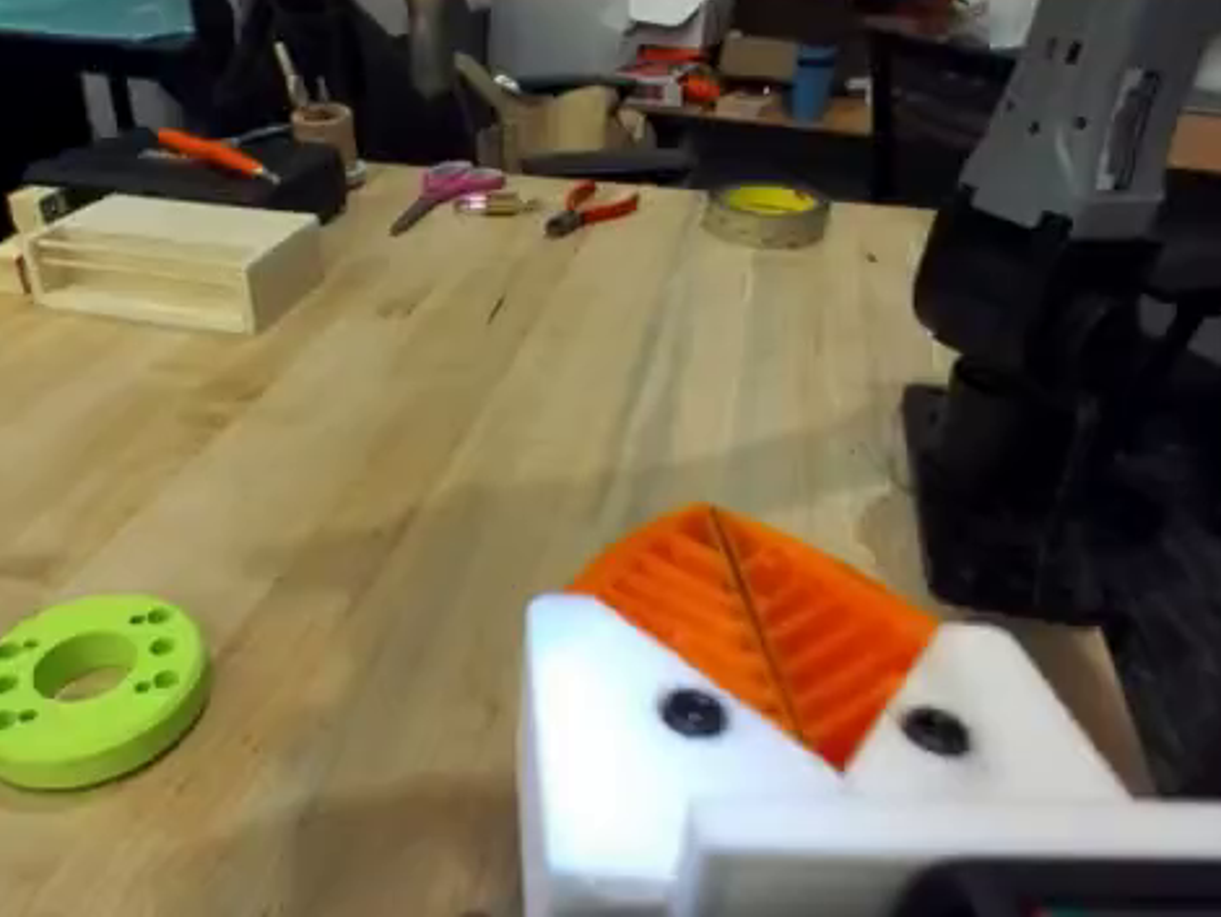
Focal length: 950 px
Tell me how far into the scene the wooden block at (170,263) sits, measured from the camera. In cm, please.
66.3
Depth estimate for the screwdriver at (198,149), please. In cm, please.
80.9
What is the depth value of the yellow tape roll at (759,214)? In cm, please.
79.8
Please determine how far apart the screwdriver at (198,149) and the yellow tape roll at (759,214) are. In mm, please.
480
